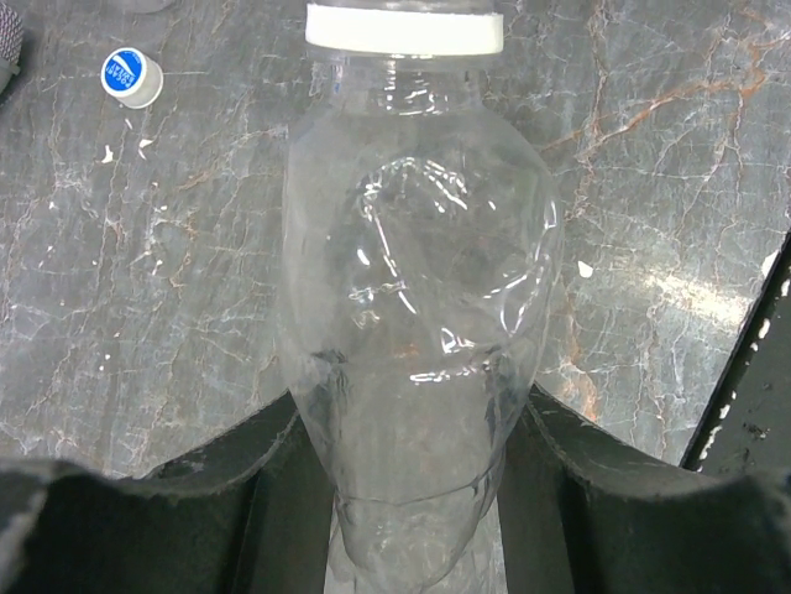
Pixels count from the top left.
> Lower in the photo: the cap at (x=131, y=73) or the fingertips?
the fingertips
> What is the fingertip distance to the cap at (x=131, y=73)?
0.264 m
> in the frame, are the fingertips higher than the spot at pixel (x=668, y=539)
yes
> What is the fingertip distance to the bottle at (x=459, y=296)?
0.072 m
